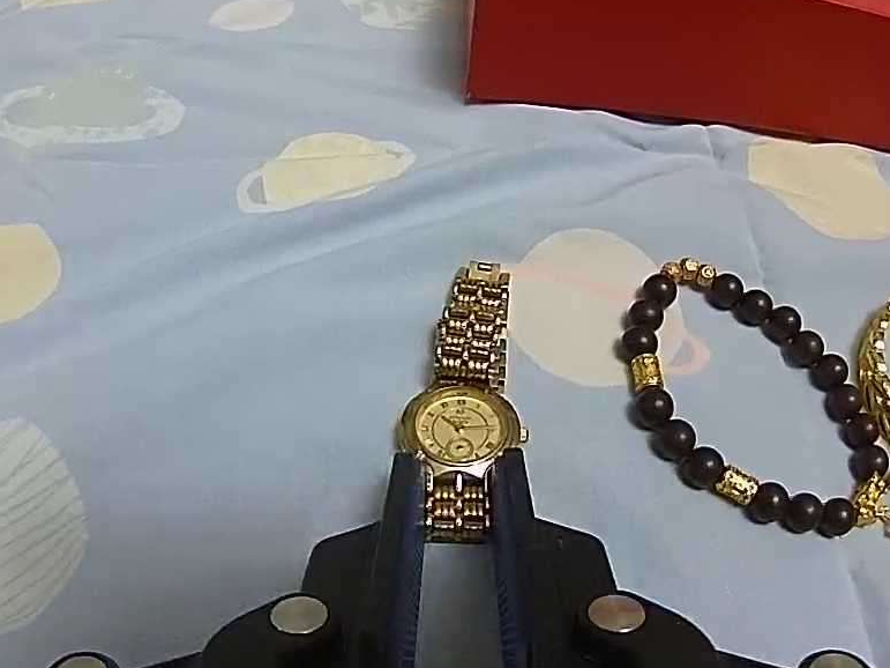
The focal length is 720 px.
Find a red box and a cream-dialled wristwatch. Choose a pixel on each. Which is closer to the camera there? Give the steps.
Red box: at (694, 1), depth ≈ 16.9 cm
Cream-dialled wristwatch: at (457, 423), depth ≈ 13.4 cm
Depths: 13.4 < 16.9
Answer: cream-dialled wristwatch
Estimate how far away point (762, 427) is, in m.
0.143
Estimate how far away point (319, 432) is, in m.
0.134
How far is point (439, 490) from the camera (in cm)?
12.6
